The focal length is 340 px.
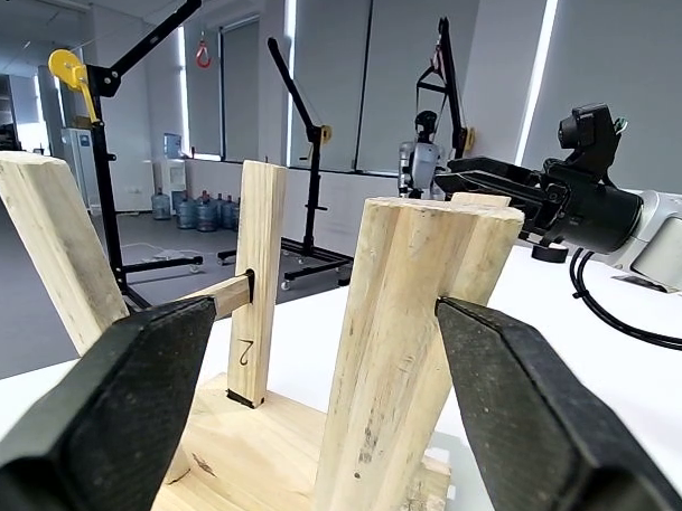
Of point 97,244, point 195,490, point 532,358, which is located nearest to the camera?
point 532,358

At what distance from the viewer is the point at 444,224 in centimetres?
9.9

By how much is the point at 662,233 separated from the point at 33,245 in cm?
36.2

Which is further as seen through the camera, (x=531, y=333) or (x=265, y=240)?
(x=265, y=240)

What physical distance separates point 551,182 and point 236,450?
30.6 centimetres

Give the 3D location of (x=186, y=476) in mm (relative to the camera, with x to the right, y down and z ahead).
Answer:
(-107, 154, 225)

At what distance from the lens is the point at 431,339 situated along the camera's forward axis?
10.7 cm

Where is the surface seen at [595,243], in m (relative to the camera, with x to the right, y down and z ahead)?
(0.187, -0.009, 0.257)

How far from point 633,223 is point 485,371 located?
0.252 meters

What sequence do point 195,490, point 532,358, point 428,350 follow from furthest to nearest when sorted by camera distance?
point 195,490 → point 428,350 → point 532,358

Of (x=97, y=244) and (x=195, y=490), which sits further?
(x=195, y=490)

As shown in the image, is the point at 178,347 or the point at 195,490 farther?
the point at 195,490

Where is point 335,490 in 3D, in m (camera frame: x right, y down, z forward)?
(-0.002, 0.104, 0.143)

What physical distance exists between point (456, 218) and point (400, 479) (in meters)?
0.106

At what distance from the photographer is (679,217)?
0.237m

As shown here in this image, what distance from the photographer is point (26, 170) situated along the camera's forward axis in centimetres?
11.6

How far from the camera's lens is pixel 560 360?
0.061 metres

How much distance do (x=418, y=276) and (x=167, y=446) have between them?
0.255ft

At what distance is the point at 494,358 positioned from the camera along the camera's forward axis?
0.221 ft

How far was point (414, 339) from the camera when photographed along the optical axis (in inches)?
4.29

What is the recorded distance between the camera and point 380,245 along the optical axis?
10.7 cm

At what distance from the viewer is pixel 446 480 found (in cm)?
22.4

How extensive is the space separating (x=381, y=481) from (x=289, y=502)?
11.6cm
